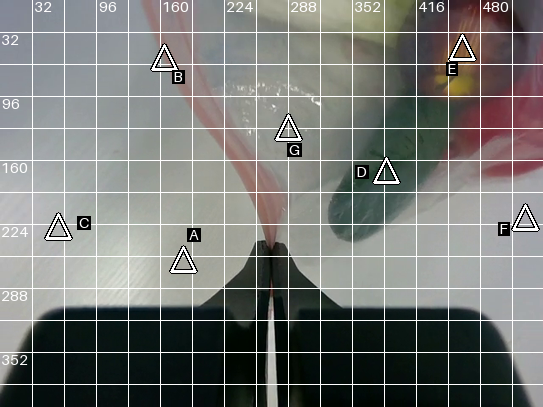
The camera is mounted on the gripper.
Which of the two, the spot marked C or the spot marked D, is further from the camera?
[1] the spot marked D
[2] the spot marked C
1
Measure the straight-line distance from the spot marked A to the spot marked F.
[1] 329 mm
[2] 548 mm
1
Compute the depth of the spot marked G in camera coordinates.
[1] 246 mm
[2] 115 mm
1
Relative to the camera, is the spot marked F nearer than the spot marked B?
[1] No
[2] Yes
1
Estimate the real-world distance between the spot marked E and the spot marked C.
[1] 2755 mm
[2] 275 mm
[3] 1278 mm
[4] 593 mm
2
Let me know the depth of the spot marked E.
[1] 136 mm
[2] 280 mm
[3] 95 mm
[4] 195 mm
4
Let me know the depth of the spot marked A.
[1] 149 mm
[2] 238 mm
2
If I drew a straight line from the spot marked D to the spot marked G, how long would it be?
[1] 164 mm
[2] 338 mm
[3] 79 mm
3
